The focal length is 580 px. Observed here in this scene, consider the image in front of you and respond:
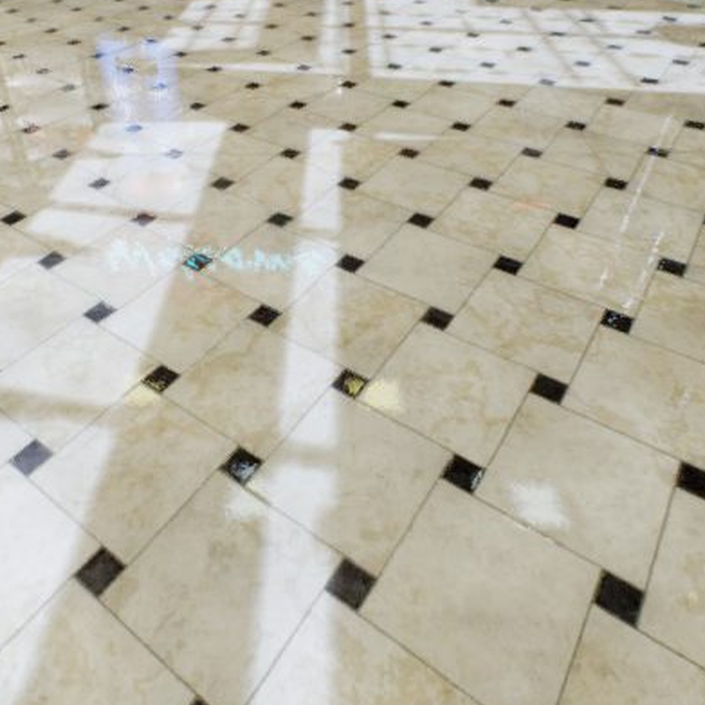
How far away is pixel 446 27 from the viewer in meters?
4.39

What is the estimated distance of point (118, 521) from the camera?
155cm

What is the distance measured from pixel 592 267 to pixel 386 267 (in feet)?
2.63

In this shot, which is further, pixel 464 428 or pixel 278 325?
pixel 278 325

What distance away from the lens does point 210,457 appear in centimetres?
169

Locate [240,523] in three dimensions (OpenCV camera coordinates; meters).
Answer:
(-0.30, 0.44, 1.56)

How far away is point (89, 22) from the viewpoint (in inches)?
178

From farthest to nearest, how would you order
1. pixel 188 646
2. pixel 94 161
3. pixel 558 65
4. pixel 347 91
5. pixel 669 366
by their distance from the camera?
pixel 558 65
pixel 347 91
pixel 94 161
pixel 669 366
pixel 188 646

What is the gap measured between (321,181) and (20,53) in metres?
3.09

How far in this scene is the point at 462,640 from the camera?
141 centimetres

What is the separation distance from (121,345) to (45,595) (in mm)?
842

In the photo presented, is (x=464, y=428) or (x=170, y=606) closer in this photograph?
(x=170, y=606)

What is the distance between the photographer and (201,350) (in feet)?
6.48

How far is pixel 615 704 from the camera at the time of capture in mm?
1348

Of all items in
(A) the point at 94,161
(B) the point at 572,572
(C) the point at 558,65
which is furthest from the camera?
(C) the point at 558,65

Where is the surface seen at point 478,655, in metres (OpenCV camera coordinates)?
(0.27, 0.66, 1.39)

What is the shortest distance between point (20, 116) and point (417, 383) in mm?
3040

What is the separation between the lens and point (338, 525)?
1575mm

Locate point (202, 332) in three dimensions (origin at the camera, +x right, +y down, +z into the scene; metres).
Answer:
(-0.55, -0.08, 2.03)

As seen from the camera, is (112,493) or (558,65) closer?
(112,493)

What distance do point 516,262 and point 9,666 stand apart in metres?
2.06

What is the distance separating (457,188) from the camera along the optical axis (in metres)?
2.74

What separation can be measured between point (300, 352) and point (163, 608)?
881 mm
